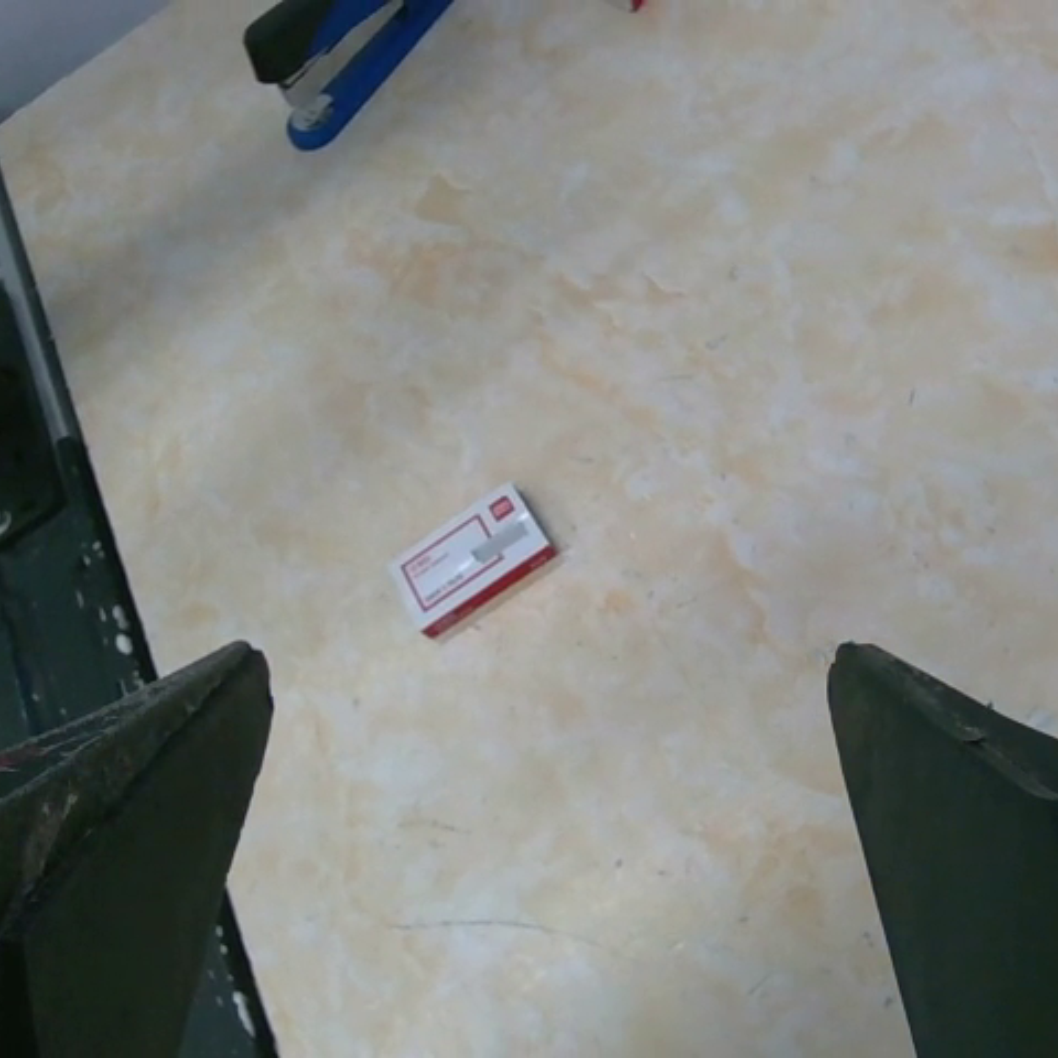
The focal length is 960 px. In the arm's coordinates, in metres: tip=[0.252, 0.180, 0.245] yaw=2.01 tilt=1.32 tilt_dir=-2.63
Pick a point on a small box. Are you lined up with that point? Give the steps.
Small box: pixel (477, 556)
Spot straight below the gripper: (731, 848)
Offset right in the picture ≈ -0.101 m
Offset up in the picture ≈ 0.125 m
Picture right, in the arm's axes = (cos(yaw), sin(yaw)) = (cos(2.01), sin(2.01)) = (-0.425, 0.905)
Picture up, in the arm's axes = (-sin(yaw), cos(yaw)) = (-0.905, -0.425)
Move = offset right × picture right + offset up × picture up = -0.101 × (-0.425, 0.905) + 0.125 × (-0.905, -0.425) = (-0.070, -0.145) m
Goal = tip + move = (0.252, 0.180) + (-0.070, -0.145) = (0.182, 0.035) m
Length of the move = √((-0.070)² + (-0.145)²) = 0.161 m
Lined up (within 0.02 m)? 0.161 ≥ 0.02, so no
